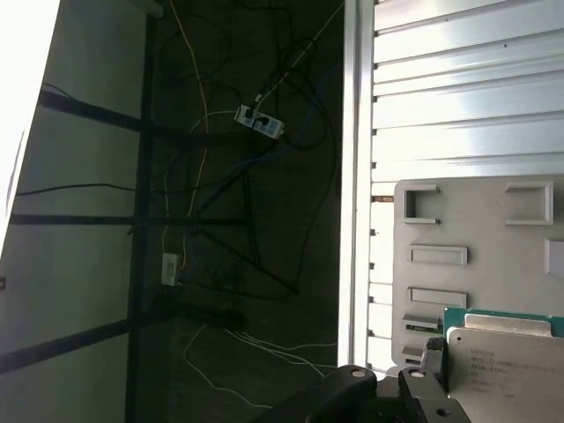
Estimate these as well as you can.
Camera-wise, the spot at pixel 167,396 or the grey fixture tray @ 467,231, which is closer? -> The grey fixture tray @ 467,231 is the nearer one.
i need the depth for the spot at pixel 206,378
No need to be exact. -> I'd estimate 131 centimetres.
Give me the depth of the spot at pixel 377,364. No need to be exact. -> Roughly 33 centimetres from the viewpoint.
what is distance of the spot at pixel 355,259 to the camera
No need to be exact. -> It's 34 centimetres away.
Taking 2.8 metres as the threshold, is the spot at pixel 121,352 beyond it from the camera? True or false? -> False
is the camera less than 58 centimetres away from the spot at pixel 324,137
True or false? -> False
